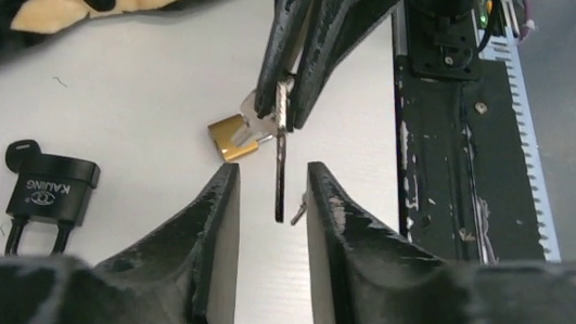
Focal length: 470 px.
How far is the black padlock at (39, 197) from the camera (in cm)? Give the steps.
Real size ≈ 5.4 cm
Edge pixels: (11, 197), (88, 197)
Size in pixels = 88 − 11 = 77 px
Distance = focal length × real size ÷ size in pixels = 470 × 5.4 ÷ 77 = 33.0 cm
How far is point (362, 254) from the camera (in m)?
0.079
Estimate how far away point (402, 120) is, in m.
0.435
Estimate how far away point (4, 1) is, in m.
0.386
